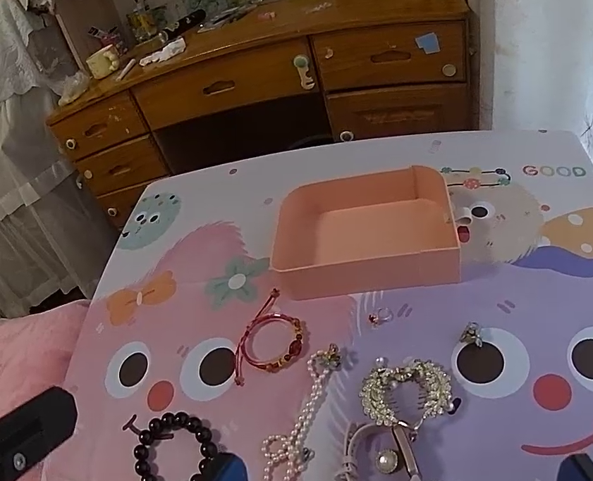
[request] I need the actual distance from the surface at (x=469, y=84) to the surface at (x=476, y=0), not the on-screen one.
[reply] That's roughly 21.8 cm.
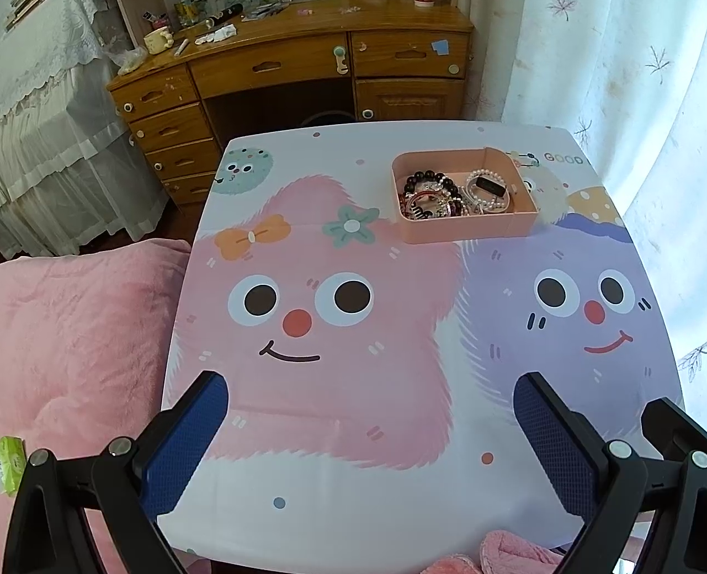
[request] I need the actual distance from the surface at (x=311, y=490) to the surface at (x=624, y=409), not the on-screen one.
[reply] That's roughly 36.4 cm.
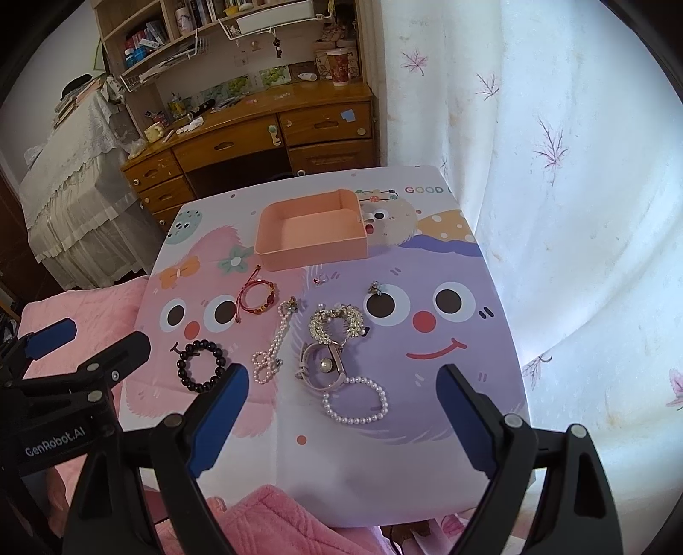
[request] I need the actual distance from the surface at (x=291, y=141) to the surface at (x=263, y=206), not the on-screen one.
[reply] That's roughly 51.9 cm.
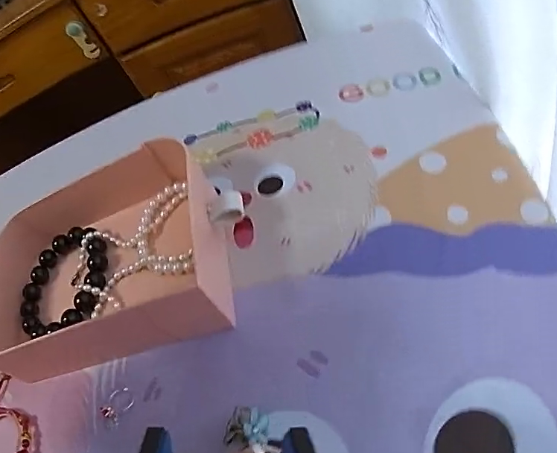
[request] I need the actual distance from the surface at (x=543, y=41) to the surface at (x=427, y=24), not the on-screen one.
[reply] That's roughly 20.9 cm.
